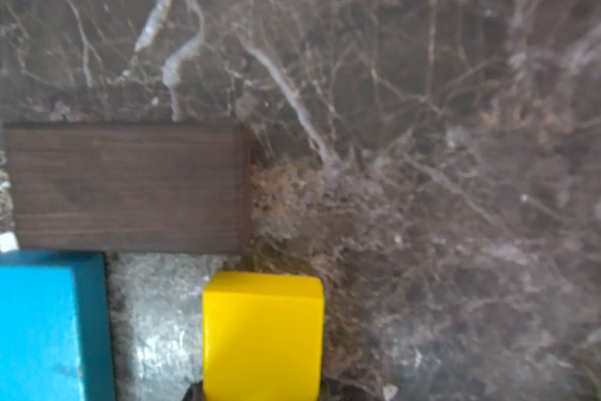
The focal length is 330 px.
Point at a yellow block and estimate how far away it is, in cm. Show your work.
Position in the image: (263, 311)
Opposite edges: (204, 389), (318, 389)
Size in pixels = 318 − 204 = 114 px
Physical size ≈ 2.9 cm
Distance = focal length × physical size / size in pixels = 330 × 2.9 / 114 = 8.4 cm
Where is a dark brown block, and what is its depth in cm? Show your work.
Position in the image: (112, 186)
Opposite edges: (11, 188), (249, 188)
Size in pixels = 249 − 11 = 238 px
Physical size ≈ 6.0 cm
Distance = focal length × physical size / size in pixels = 330 × 6.0 / 238 = 8.3 cm
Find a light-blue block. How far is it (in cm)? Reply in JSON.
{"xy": [41, 293], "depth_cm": 8.6}
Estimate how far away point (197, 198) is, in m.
0.078
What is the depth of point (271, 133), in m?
0.087
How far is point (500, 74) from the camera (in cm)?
7.9
